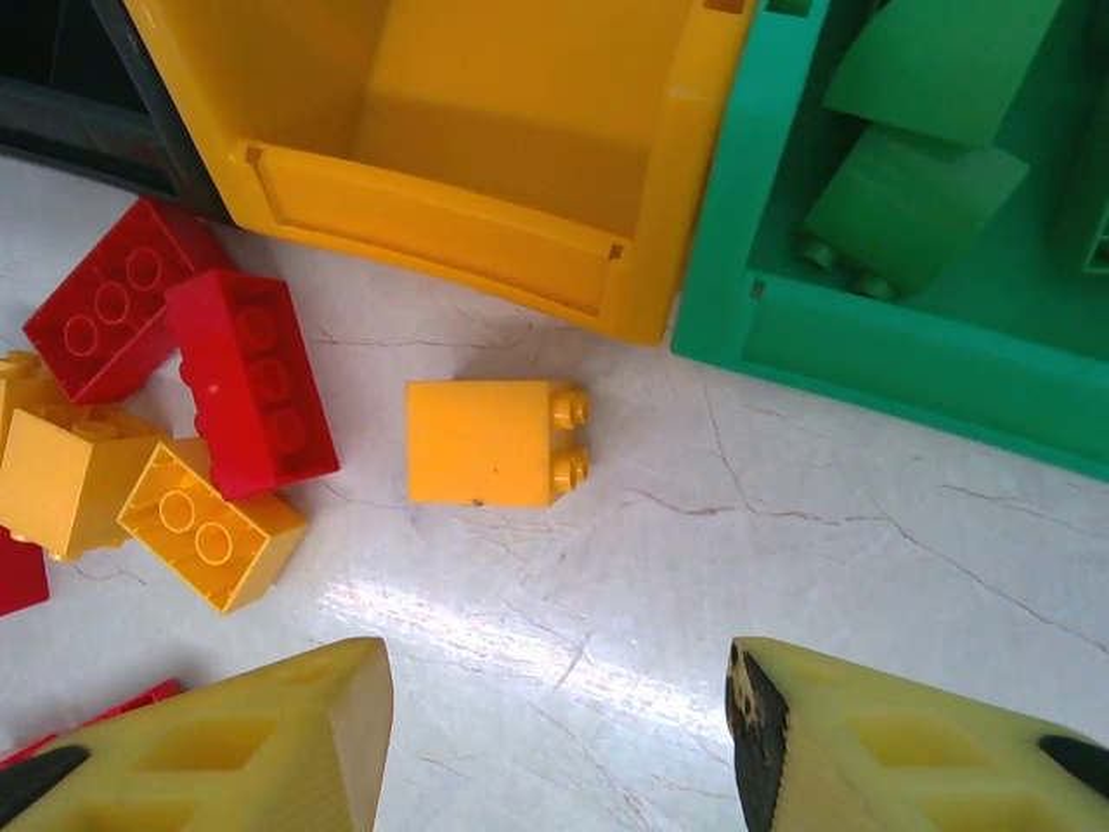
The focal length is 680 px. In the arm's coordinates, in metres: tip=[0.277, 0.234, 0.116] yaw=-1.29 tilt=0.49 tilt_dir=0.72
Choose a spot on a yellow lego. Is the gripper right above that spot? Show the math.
Yellow lego: at (491, 442)
Spot straight below the gripper: (637, 533)
Offset right in the picture ≈ -0.034 m
Offset up in the picture ≈ 0.027 m
Picture right, in the arm's axes = (cos(yaw), sin(yaw)) = (cos(-1.29), sin(-1.29)) = (0.277, -0.961)
Picture up, in the arm's axes = (-sin(yaw), cos(yaw)) = (0.961, 0.277)
Move = offset right × picture right + offset up × picture up = -0.034 × (0.277, -0.961) + 0.027 × (0.961, 0.277) = (0.017, 0.040) m
Target = tip + move = (0.277, 0.234) + (0.017, 0.040) = (0.294, 0.274) m
Length of the move = √(0.017² + 0.040²) = 0.043 m
Lined up (within 0.02 m)? 0.043 ≥ 0.02, so no
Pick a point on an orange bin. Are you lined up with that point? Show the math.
Orange bin: at (510, 148)
Spot straight below the gripper: (637, 533)
Offset right in the picture ≈ -0.034 m
Offset up in the picture ≈ 0.110 m
Picture right, in the arm's axes = (cos(yaw), sin(yaw)) = (cos(-1.29), sin(-1.29)) = (0.277, -0.961)
Picture up, in the arm's axes = (-sin(yaw), cos(yaw)) = (0.961, 0.277)
Move = offset right × picture right + offset up × picture up = -0.034 × (0.277, -0.961) + 0.110 × (0.961, 0.277) = (0.096, 0.063) m
Target = tip + move = (0.277, 0.234) + (0.096, 0.063) = (0.373, 0.297) m
Length of the move = √(0.096² + 0.063²) = 0.115 m
Lined up (within 0.02 m)? 0.115 ≥ 0.02, so no
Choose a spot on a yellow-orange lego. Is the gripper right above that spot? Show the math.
Yellow-orange lego: at (75, 458)
Spot straight below the gripper: (637, 533)
Offset right in the picture ≈ -0.167 m
Offset up in the picture ≈ 0.022 m
Picture right, in the arm's axes = (cos(yaw), sin(yaw)) = (cos(-1.29), sin(-1.29)) = (0.277, -0.961)
Picture up, in the arm's axes = (-sin(yaw), cos(yaw)) = (0.961, 0.277)
Move = offset right × picture right + offset up × picture up = -0.167 × (0.277, -0.961) + 0.022 × (0.961, 0.277) = (-0.025, 0.167) m
Target = tip + move = (0.277, 0.234) + (-0.025, 0.167) = (0.252, 0.401) m
Length of the move = √((-0.025)² + 0.167²) = 0.169 m
Lined up (within 0.02 m)? 0.169 ≥ 0.02, so no
